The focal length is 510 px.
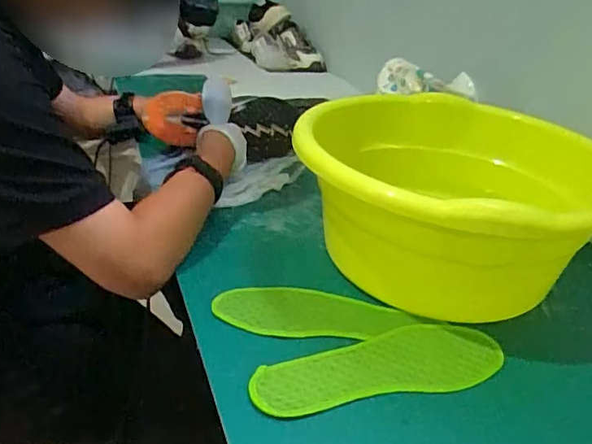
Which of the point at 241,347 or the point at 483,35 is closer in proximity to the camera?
the point at 241,347

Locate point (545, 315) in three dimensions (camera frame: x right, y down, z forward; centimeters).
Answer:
(29.8, 11.1, 59.9)

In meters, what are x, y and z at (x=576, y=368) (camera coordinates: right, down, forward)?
(0.289, 0.151, 0.514)

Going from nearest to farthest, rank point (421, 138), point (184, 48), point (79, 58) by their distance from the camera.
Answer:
point (421, 138)
point (79, 58)
point (184, 48)

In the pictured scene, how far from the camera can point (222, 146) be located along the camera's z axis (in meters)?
0.781

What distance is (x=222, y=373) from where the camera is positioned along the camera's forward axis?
48.4cm

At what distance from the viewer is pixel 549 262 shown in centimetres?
51.1

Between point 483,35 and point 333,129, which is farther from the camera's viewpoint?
point 483,35

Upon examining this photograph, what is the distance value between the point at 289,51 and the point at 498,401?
3.850ft

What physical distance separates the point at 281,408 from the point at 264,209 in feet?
1.217

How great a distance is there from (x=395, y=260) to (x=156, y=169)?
18.22 inches

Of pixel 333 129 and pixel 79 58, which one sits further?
pixel 79 58

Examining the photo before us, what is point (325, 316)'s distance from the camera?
1.816 ft

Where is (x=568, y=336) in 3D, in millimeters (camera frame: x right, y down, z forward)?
(323, 136, 592)

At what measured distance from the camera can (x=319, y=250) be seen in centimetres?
68.9

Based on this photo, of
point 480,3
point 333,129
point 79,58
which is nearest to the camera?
point 333,129

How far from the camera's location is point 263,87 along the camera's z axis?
122.4 centimetres

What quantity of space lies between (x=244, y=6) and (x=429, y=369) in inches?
56.72

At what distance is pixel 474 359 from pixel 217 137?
0.473 m

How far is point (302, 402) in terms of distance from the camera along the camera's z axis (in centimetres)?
45.6

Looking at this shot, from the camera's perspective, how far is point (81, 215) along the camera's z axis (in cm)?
54.2

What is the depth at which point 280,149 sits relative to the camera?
926 mm

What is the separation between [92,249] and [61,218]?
0.046 metres
